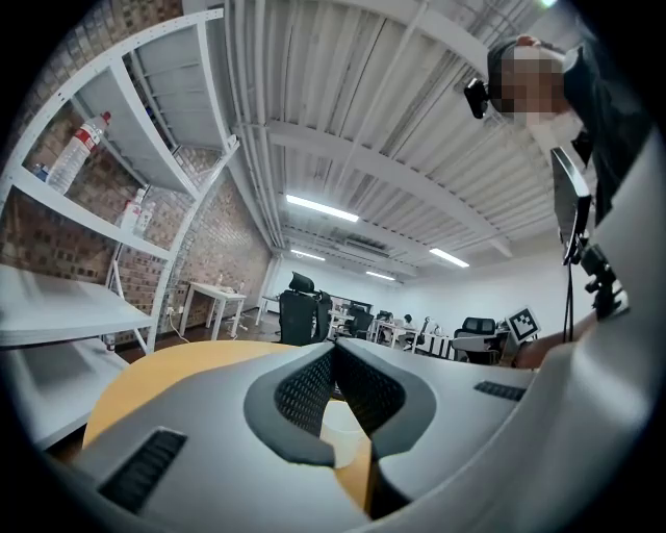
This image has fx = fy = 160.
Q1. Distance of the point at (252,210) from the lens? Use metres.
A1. 2.764 metres.

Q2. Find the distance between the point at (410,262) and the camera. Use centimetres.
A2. 452.8 centimetres.

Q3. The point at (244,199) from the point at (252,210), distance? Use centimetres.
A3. 45.8 centimetres.

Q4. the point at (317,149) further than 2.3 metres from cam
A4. No.

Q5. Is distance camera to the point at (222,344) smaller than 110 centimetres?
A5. Yes.

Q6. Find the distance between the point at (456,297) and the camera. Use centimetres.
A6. 343.8 centimetres.

